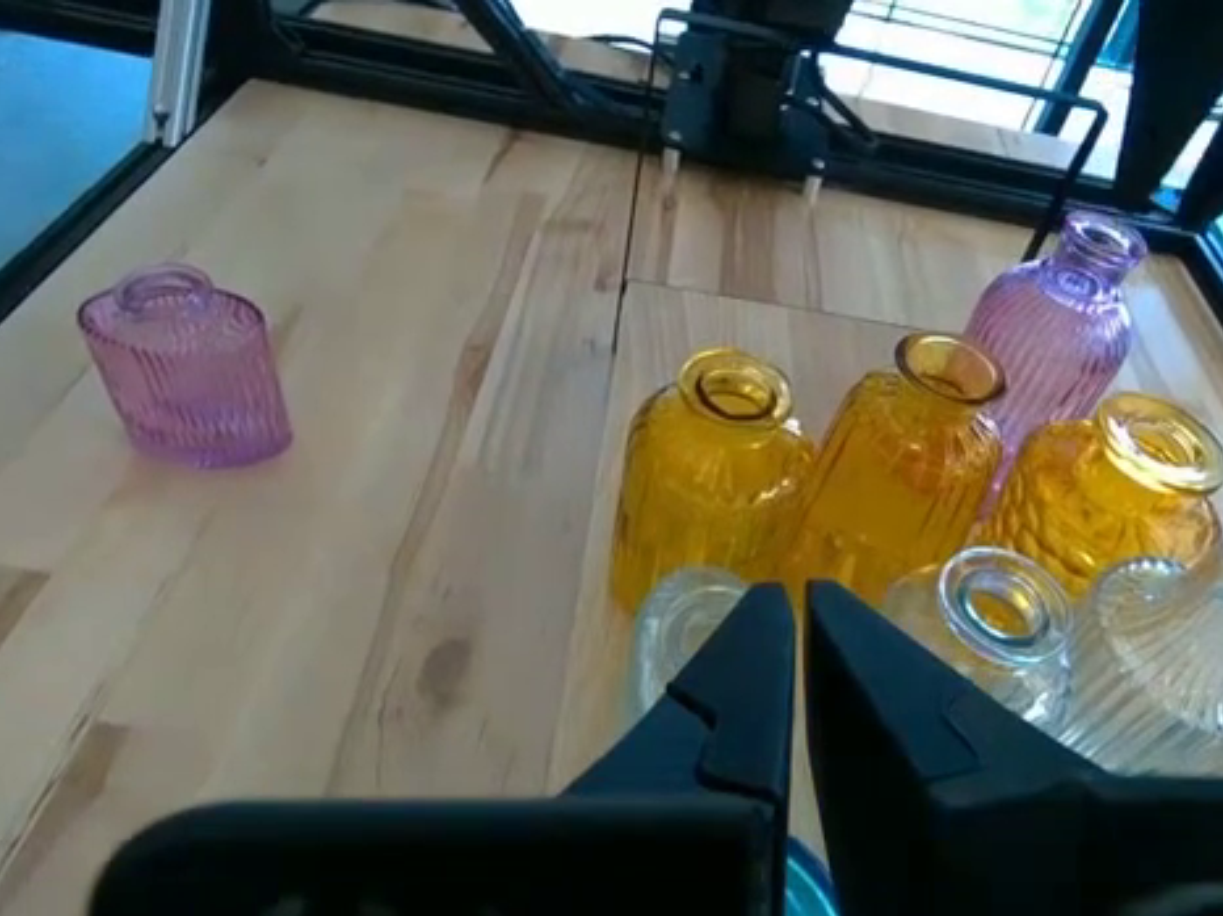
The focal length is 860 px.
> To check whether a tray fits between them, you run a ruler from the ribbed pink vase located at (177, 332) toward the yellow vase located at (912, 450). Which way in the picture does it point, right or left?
right
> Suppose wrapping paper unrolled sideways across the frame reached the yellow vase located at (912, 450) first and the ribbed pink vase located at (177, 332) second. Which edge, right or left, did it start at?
right
